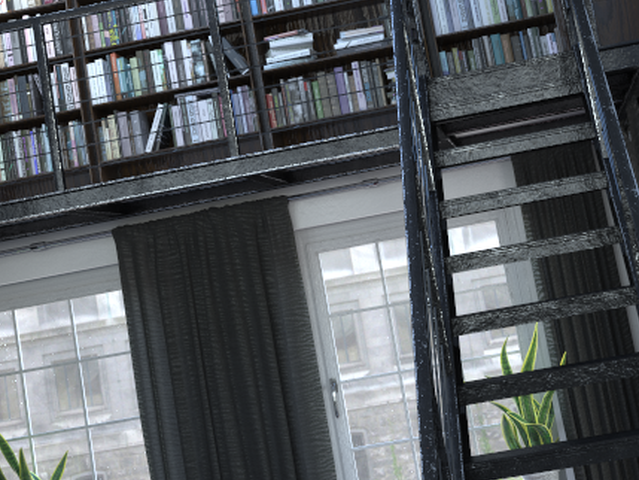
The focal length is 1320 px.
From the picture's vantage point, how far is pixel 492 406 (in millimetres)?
6838

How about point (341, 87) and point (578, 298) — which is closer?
point (578, 298)

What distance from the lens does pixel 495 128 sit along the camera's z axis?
258 inches

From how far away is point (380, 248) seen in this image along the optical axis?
6.95m

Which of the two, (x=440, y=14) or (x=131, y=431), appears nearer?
(x=440, y=14)

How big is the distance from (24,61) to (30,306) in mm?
1327

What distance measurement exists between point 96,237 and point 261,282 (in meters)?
0.92

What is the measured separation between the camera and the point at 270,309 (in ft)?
22.4

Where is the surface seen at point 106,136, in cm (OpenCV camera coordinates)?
(-109, -53, 678)

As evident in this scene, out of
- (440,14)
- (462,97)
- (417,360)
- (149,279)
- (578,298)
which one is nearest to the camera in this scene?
(417,360)

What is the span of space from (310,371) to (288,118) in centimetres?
128

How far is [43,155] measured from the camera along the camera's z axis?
6.84m

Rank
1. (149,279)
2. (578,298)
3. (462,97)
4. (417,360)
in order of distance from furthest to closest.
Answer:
(149,279) → (462,97) → (578,298) → (417,360)

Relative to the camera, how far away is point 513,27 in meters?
6.56

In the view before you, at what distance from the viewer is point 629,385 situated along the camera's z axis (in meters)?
6.44

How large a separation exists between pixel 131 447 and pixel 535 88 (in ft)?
11.7

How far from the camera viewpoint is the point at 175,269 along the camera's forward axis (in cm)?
690

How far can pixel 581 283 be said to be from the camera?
21.4ft

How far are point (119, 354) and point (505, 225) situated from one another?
2151 millimetres

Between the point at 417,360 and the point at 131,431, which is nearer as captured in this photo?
the point at 417,360

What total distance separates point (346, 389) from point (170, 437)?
921 mm

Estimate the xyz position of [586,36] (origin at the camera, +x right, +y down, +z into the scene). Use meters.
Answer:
(0.78, -0.59, 3.79)

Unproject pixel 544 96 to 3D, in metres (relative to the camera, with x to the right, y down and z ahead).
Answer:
(0.77, -0.49, 4.48)
